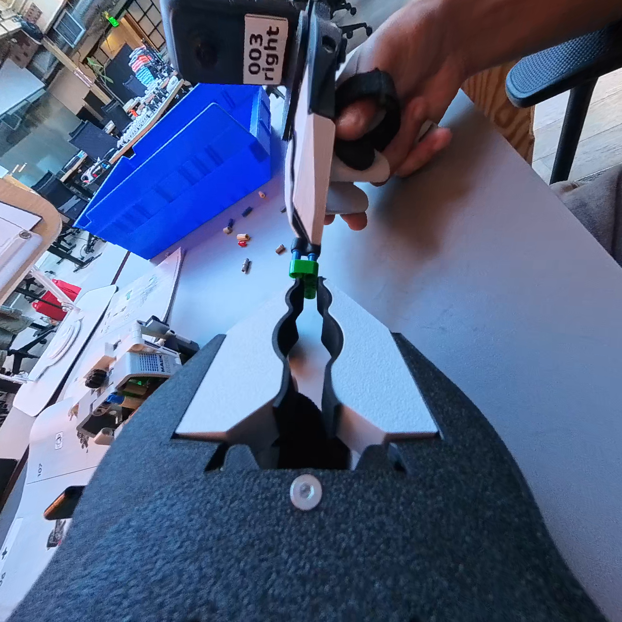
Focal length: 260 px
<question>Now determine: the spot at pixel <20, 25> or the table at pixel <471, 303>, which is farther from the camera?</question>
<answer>The spot at pixel <20, 25></answer>
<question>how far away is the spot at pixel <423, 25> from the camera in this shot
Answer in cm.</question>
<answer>Approx. 16.2 cm</answer>
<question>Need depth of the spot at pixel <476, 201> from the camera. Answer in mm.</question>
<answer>Approx. 175 mm</answer>
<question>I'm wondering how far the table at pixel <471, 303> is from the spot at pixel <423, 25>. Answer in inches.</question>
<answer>Approx. 6.9 in</answer>
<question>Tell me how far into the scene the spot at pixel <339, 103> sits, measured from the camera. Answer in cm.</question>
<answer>Approx. 15.4 cm</answer>
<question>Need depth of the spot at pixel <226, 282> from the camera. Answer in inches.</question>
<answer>Approx. 11.4 in</answer>
